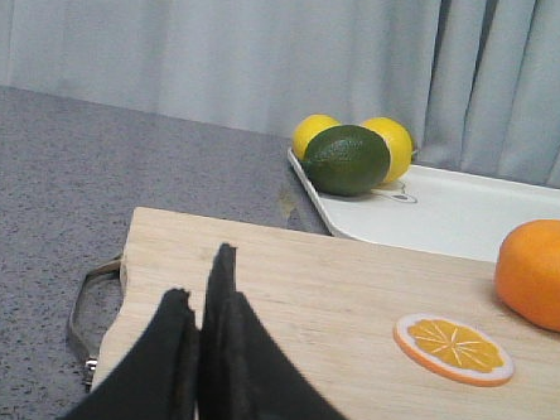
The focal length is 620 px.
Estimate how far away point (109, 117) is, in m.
0.705
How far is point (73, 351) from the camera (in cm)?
27.7
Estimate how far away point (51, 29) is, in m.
0.726
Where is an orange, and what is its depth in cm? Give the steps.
Location: (555, 262)
Edges: (553, 220), (553, 329)
Apparent size = 329 - 220 = 109 px
Real size ≈ 6.4 cm
Distance = focal length × real size / apparent size = 620 × 6.4 / 109 = 36.4 cm
